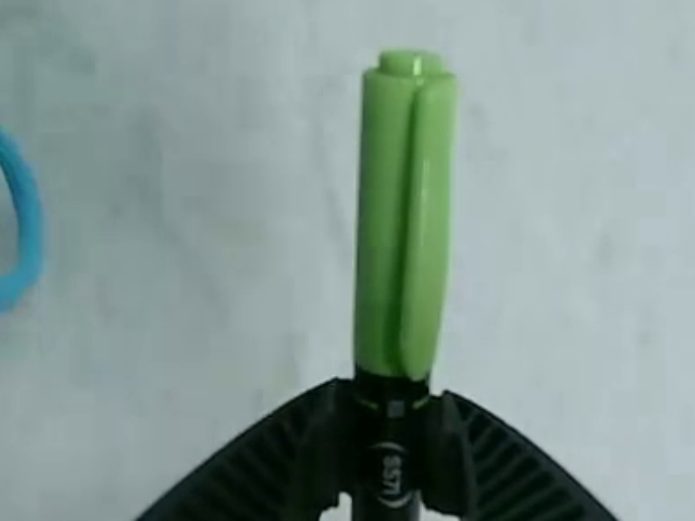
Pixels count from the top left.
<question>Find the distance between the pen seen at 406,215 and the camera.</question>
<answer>11.9 cm</answer>
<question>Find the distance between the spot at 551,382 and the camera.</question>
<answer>20.8 cm</answer>
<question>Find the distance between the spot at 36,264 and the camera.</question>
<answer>21.2 cm</answer>
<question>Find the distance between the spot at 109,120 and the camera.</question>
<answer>21.7 cm</answer>
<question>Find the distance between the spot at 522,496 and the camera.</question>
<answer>10.6 cm</answer>
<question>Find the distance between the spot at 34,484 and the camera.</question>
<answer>21.7 cm</answer>
